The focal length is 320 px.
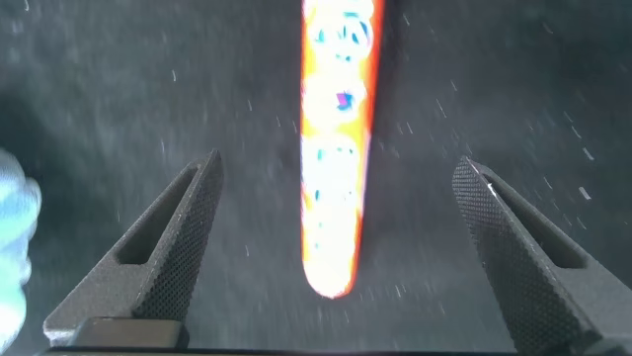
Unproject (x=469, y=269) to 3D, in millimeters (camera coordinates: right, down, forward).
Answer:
(88, 50, 181)

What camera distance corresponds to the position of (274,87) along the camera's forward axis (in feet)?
0.47

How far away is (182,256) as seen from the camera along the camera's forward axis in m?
0.09

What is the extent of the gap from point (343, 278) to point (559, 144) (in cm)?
12.0

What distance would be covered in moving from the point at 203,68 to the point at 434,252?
0.15 m

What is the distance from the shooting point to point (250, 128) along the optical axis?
151 millimetres

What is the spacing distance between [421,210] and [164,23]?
0.15 meters

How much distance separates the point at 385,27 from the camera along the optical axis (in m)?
0.13

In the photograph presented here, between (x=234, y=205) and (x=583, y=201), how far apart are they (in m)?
0.18

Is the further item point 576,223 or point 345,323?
point 345,323

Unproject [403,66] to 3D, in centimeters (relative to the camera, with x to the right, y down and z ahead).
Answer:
(3.8, -4.9, 13.7)

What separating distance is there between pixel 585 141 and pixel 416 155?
0.08 metres

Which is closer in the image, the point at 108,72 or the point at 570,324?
the point at 570,324

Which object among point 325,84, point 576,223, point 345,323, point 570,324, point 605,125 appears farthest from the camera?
point 345,323

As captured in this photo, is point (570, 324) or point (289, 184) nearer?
point (570, 324)

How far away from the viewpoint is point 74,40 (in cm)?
13.6

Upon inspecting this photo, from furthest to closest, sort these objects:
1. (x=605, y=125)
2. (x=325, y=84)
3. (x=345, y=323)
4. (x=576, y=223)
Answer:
1. (x=345, y=323)
2. (x=576, y=223)
3. (x=605, y=125)
4. (x=325, y=84)

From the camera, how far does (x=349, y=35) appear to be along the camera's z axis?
114mm

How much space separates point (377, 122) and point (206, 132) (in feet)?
0.26

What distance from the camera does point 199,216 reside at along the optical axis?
10.4 centimetres

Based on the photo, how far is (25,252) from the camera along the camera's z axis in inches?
6.62

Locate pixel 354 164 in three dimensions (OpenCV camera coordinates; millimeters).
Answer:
(17, -7, 136)

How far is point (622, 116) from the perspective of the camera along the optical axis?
142 millimetres
